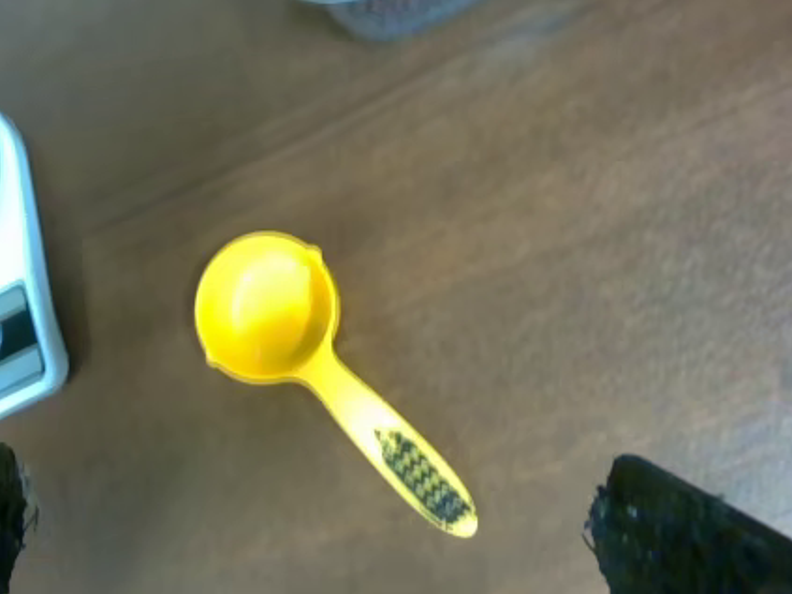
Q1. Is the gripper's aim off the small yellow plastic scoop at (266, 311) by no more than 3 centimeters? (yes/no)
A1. no

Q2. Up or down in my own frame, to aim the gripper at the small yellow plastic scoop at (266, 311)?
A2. down

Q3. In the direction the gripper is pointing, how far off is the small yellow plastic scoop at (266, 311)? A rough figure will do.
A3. 18 centimeters

